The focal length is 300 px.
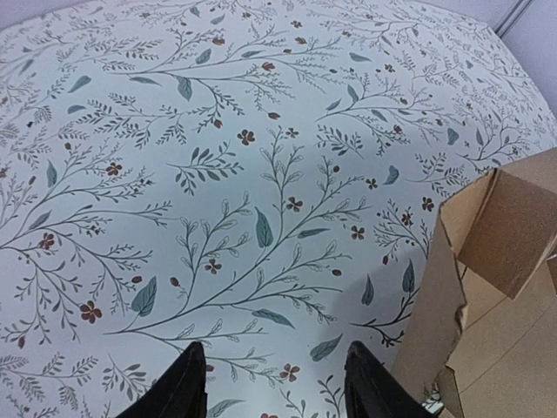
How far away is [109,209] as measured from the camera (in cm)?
22.8

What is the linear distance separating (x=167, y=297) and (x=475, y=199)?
0.217 metres

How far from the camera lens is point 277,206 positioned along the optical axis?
0.255 meters

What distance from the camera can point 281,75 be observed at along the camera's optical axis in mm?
315

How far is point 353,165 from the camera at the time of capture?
285mm

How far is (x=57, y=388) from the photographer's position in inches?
6.42

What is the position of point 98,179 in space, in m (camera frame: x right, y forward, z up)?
(-0.160, 0.235, 0.022)

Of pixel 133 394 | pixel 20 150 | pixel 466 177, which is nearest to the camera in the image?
pixel 133 394

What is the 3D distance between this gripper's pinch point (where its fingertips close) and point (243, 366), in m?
0.132

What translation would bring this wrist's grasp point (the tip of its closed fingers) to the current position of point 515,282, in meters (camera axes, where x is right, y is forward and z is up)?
(0.125, 0.024, 0.012)

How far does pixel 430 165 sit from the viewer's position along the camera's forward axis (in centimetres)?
30.4

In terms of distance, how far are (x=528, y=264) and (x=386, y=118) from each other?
0.801 feet

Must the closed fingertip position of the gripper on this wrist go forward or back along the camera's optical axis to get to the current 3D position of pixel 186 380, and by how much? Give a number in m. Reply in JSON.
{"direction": "back", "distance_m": 0.023}

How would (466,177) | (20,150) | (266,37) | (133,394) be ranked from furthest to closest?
(266,37) > (466,177) > (20,150) > (133,394)

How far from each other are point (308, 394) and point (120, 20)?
19.15 inches

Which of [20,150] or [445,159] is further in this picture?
[445,159]

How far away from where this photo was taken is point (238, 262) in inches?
9.10

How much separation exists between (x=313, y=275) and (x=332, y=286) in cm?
1.9

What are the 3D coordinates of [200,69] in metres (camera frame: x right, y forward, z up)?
(-0.084, 0.300, 0.150)

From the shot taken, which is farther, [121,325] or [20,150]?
[20,150]

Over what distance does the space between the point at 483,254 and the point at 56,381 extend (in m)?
0.317

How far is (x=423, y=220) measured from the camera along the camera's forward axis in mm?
275

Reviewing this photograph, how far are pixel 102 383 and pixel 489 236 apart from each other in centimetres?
28.3

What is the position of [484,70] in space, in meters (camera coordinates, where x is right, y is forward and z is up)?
(0.396, 0.428, 0.253)

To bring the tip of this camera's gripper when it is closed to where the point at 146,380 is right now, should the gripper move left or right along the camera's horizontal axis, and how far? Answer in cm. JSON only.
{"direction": "left", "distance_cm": 9.8}

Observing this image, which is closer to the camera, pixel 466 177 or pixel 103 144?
pixel 103 144

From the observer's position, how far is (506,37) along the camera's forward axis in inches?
22.07
